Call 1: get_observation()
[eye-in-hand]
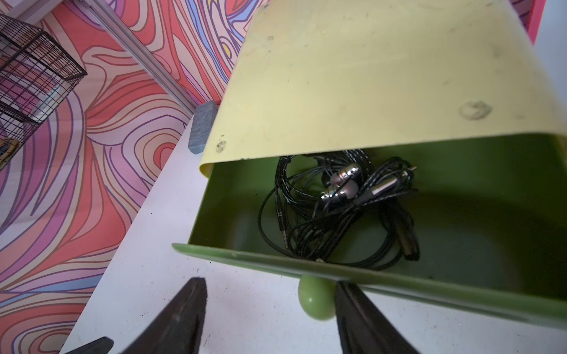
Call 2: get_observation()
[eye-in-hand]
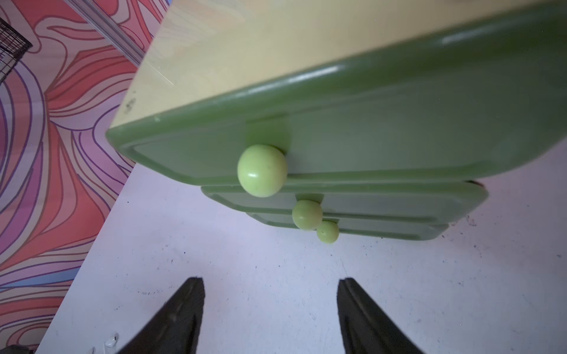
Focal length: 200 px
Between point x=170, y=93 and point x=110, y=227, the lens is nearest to point x=170, y=93.
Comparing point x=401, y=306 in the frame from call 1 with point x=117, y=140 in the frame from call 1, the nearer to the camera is point x=401, y=306 in the frame from call 1.
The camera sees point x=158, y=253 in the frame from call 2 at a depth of 39cm.
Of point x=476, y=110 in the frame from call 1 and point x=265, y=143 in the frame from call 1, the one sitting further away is point x=265, y=143 in the frame from call 1.
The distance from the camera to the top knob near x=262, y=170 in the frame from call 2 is 9cm.
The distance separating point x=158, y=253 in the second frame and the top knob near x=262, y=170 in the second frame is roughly 40cm.
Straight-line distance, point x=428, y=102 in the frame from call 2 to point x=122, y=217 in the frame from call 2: 61cm.
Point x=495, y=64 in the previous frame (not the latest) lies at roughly 9cm from the camera.
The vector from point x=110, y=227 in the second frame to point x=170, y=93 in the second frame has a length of 57cm.
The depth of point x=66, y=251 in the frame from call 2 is 51cm.
